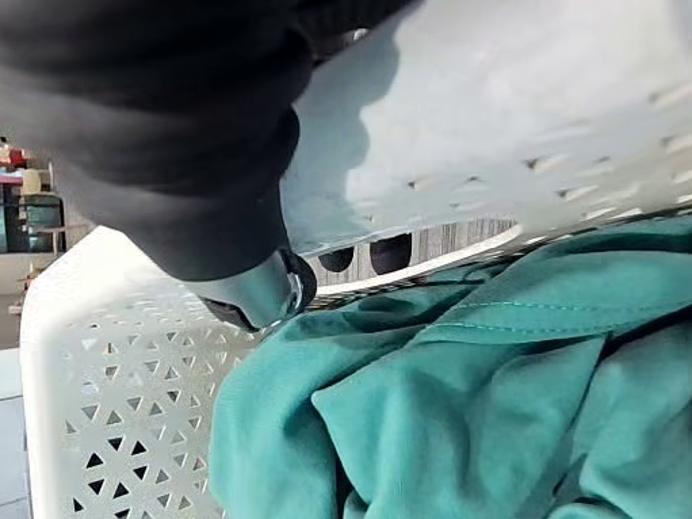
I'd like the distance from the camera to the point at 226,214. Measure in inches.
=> 2.4
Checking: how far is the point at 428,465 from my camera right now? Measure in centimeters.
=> 9.8
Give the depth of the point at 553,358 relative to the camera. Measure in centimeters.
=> 10.5
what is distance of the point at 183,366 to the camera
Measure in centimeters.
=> 18.9
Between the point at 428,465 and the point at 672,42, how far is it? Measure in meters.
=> 0.091
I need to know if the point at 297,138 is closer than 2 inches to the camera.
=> no
